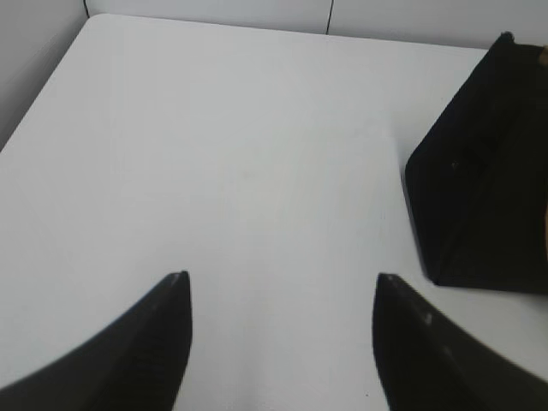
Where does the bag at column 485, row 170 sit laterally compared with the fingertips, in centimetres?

16.0 centimetres to the right

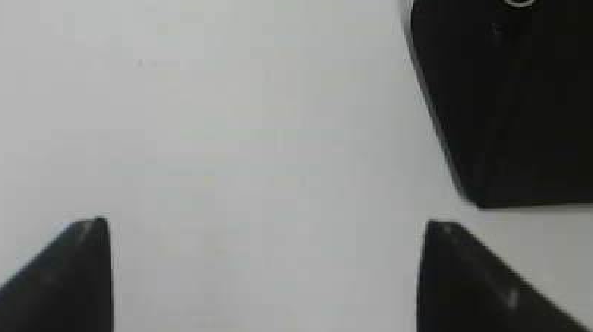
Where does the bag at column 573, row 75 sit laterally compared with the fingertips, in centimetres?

14.8 centimetres to the right

